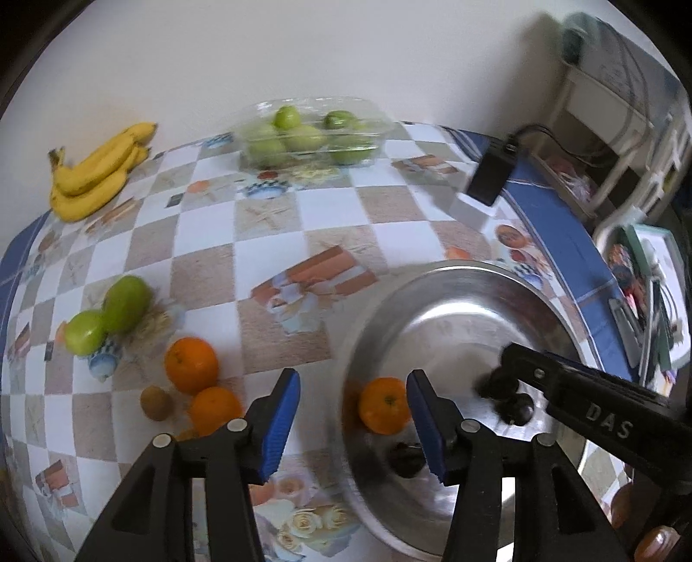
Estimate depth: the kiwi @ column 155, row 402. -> 13.5 centimetres
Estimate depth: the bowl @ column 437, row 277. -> 19.5 centimetres
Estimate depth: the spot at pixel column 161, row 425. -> 14.5 centimetres
